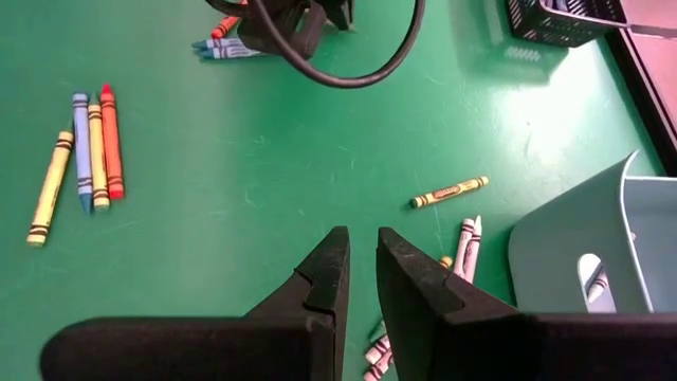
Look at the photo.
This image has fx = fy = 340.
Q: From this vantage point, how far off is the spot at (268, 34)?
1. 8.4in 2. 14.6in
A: 1
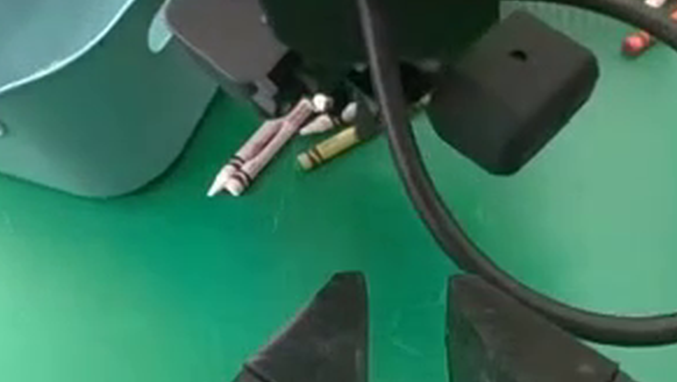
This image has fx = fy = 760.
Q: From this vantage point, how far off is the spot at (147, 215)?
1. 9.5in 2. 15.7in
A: 2
